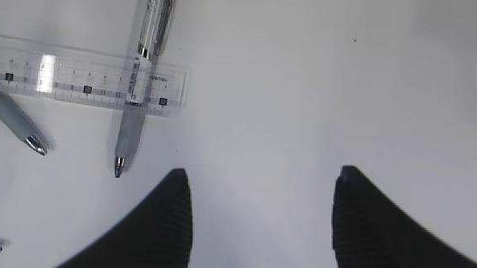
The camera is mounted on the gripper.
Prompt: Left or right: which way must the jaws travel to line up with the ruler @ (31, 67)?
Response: left

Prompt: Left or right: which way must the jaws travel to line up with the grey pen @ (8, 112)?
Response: left

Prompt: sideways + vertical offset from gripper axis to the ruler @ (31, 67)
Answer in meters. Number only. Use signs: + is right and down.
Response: [-0.151, 0.026]

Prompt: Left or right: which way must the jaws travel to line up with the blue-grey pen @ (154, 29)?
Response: left

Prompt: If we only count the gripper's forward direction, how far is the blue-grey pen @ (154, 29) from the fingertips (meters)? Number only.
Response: 0.177

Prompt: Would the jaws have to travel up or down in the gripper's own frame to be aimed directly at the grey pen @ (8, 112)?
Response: down

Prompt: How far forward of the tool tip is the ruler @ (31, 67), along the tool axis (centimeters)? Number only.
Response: 16.4

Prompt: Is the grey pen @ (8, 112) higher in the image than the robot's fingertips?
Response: yes

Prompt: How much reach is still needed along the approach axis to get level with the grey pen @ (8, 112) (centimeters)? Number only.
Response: 15.4

